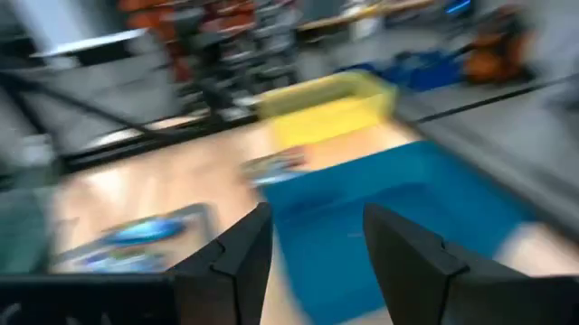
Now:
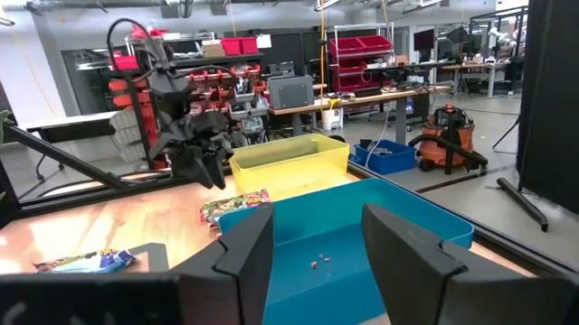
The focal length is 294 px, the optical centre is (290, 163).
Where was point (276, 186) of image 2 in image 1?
[315, 135]
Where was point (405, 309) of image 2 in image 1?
on the gripper
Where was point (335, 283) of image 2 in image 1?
hidden
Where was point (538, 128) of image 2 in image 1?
out of view
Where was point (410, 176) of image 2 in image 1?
[456, 91]
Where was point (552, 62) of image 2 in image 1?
out of view
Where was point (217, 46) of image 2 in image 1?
out of view
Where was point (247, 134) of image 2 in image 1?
[276, 53]
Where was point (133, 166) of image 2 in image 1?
[165, 90]
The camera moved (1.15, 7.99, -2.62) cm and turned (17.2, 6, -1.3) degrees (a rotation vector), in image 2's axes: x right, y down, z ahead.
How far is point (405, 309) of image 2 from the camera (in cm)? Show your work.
Same point in image 1: it moves with the camera, so can't triangulate
Estimated depth ≈ 7.5 cm
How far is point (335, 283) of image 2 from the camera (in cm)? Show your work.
Same point in image 1: hidden, so can't triangulate
Estimated depth ≈ 26.6 cm
